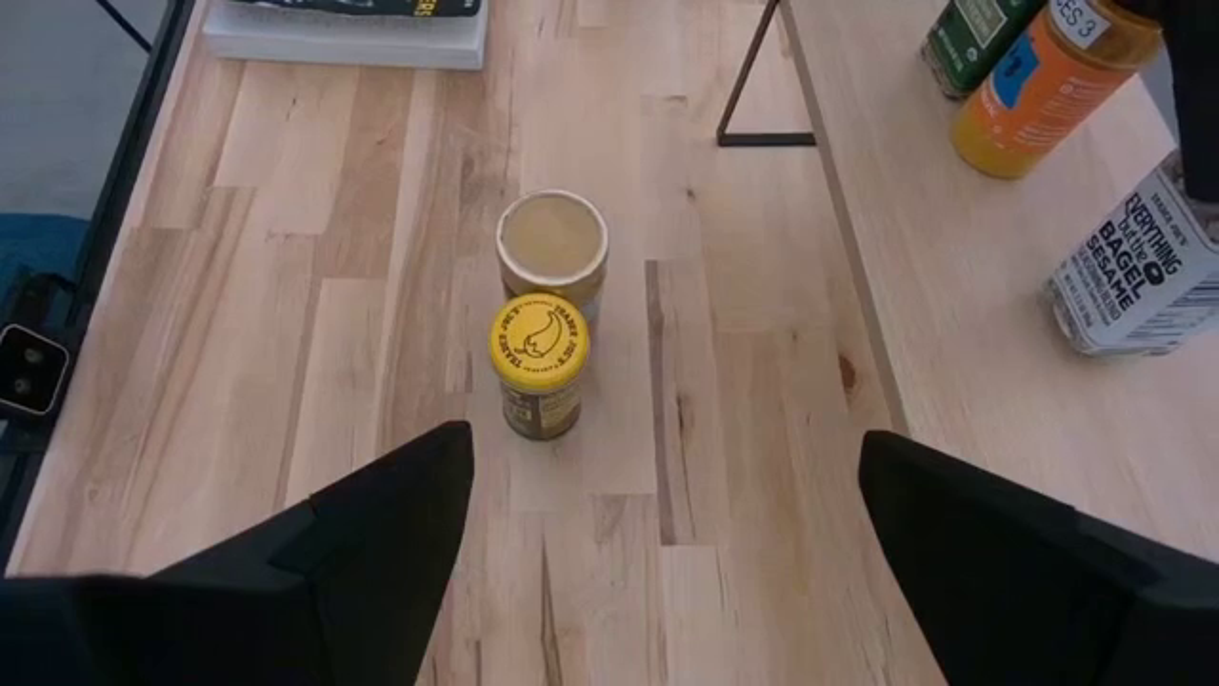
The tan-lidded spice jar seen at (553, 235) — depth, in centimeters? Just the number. 32.0
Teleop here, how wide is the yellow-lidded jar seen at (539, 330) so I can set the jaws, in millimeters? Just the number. 42
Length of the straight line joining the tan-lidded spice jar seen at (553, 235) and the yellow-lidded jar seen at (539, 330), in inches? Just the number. 2.2
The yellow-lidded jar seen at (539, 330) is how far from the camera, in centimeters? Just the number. 29.7
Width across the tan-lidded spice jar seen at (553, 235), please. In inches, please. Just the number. 2.3
